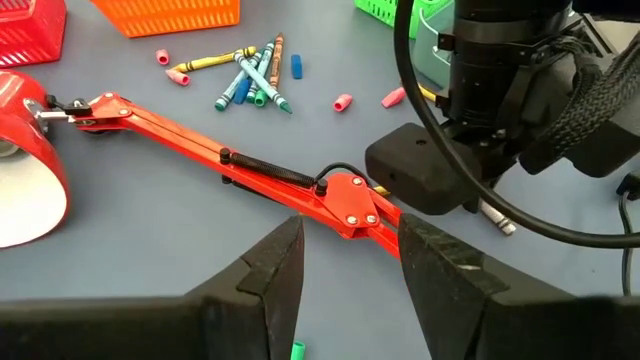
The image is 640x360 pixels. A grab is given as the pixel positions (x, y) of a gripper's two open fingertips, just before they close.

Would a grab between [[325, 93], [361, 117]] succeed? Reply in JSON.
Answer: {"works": true}

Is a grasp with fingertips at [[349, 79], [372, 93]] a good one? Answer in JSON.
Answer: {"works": false, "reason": "misses"}

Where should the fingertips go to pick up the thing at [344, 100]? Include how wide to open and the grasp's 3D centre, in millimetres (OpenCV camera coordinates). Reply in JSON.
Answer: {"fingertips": [[328, 98], [356, 113]], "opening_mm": 32, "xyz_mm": [23, -71, 317]}

